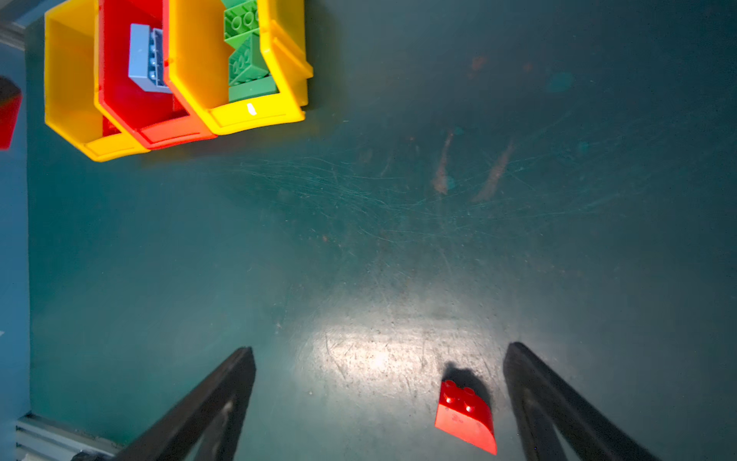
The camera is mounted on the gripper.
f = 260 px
Prompt: Direction check: does moving the red lego at (464, 413) to the yellow bin at (195, 66) mean going left or right in the image?
Response: left

Prompt: When the red lego at (464, 413) is moved to the yellow bin at (195, 66), is the motion up or down in the image?
Response: up

Prompt: Would the fingertips stop short of the red lego at (464, 413) with the gripper advancing 3.8 centimeters? True or false?
Response: True

